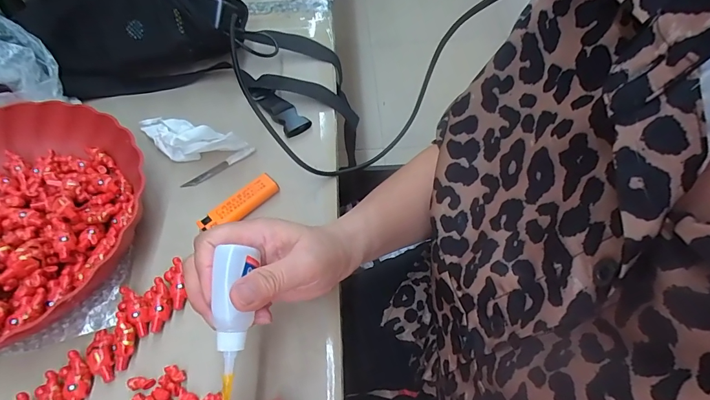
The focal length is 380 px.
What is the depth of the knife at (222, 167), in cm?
40.0
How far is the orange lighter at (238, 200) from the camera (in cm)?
37.1
